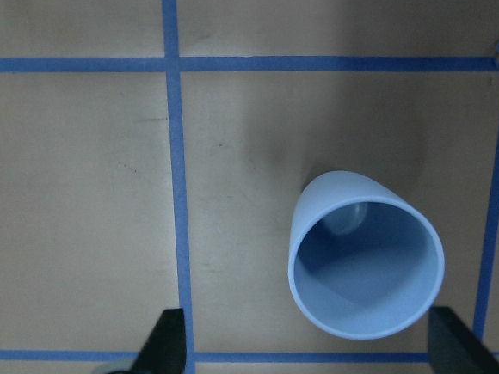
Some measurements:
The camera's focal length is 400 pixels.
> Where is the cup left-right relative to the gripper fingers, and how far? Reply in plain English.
The left/right displacement of the cup relative to the tool tip is 0.049 m right.
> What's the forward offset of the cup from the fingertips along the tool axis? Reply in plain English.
The fingertips would come level with the cup after a forward move of 0.115 m.
